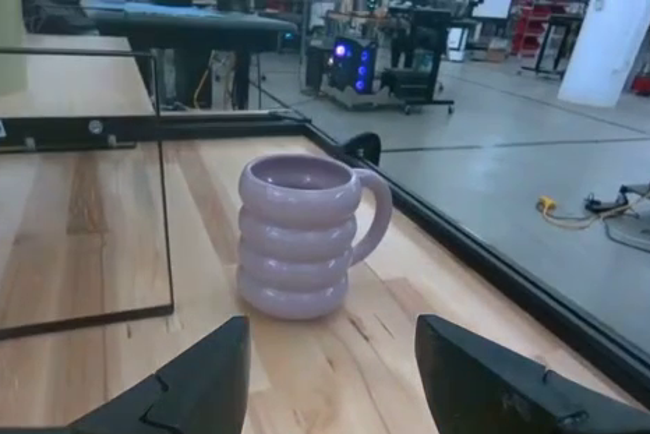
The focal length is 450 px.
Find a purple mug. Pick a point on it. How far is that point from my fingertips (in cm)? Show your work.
Where the fingertips would meet: pixel (333, 330), depth ≈ 10.9 cm
Purple mug: pixel (296, 218), depth ≈ 29.5 cm
Forward = object depth − fingertip depth = 29.5 − 10.9 = 18.6 cm
Right of the fingertips ≈ -0.6 cm
Down from the fingertips ≈ -4.1 cm
Straight-line distance = √(forward² + right² + down²) = √(18.6² + (-0.6)² + (-4.1)²) = 19.1 cm
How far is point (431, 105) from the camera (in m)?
4.860
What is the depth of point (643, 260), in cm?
227.6
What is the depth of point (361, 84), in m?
4.412
